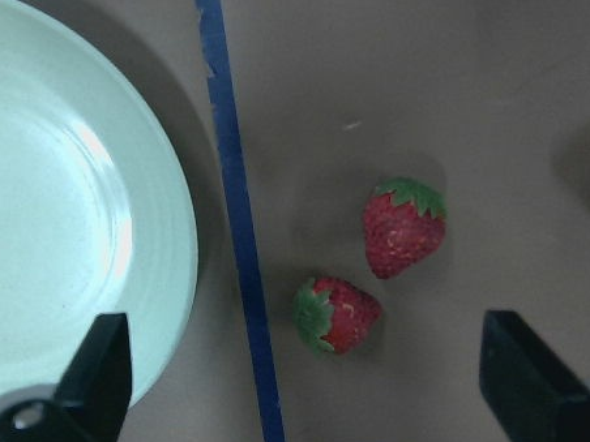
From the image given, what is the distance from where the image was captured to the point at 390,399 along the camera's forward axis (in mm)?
289

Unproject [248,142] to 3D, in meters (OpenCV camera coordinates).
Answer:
(-0.019, -0.032, 0.246)

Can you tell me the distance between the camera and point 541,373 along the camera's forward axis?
0.397 ft

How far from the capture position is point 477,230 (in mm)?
261

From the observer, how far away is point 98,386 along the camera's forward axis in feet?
0.39

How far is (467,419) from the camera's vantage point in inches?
11.53

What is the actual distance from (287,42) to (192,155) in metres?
0.06

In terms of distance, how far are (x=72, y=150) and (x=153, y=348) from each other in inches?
3.43

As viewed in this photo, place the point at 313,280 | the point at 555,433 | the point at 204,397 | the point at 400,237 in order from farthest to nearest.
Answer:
the point at 204,397, the point at 313,280, the point at 400,237, the point at 555,433

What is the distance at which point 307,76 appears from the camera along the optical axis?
9.35 inches

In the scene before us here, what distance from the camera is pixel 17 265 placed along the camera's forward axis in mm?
255

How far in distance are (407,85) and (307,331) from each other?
10.5cm

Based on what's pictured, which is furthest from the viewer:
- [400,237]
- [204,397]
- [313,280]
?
[204,397]

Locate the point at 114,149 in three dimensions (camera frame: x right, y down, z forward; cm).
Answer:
(-7.1, -2.8, 23.6)

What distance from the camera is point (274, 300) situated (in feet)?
0.89

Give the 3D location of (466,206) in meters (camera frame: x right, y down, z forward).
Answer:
(0.071, -0.006, 0.258)

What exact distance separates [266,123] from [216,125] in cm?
2.1

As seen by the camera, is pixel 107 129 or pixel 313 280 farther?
pixel 313 280

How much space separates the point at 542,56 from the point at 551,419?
6.46 inches

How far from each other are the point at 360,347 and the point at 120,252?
0.11 m

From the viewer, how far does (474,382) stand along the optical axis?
0.29 meters

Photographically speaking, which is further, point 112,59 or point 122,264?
point 122,264

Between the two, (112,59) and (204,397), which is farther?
(204,397)
